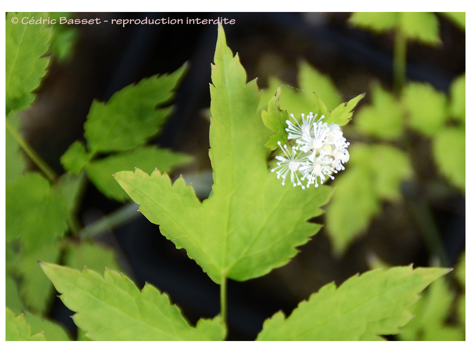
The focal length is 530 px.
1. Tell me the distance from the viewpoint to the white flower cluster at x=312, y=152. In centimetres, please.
13.9
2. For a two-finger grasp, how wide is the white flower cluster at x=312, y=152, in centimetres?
2.1
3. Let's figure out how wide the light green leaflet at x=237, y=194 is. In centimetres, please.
6.7
